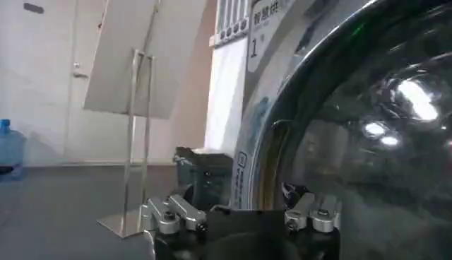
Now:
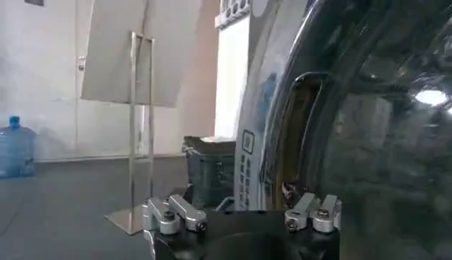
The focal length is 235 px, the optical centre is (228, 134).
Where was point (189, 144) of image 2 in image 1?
[181, 154]
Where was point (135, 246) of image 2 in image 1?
[128, 249]
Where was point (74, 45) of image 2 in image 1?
[71, 53]
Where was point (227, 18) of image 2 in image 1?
[221, 40]
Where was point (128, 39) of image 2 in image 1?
[130, 57]
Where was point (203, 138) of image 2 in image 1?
[193, 150]
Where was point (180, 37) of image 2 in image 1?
[178, 55]
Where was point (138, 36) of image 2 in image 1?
[139, 54]
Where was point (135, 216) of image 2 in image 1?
[128, 220]
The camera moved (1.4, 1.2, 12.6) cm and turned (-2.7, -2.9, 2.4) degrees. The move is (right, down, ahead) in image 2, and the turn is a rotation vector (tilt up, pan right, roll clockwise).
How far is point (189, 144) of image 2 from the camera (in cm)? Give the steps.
Same point in image 1: (181, 154)
Lens distortion: small
Corrected for the turn = (181, 154) rotated by (2.7, 2.9, -2.4) degrees = (194, 144)
Disparity in x = 194 - 189 = 5 px, too small to triangulate
Depth: about 168.1 cm
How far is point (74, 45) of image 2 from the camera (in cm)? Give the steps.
Same point in image 1: (71, 53)
Lens distortion: small
Corrected for the turn = (71, 53) rotated by (2.7, 2.9, -2.4) degrees = (82, 50)
Disparity in x = 82 - 74 = 8 px, too small to triangulate
Depth: about 290.3 cm
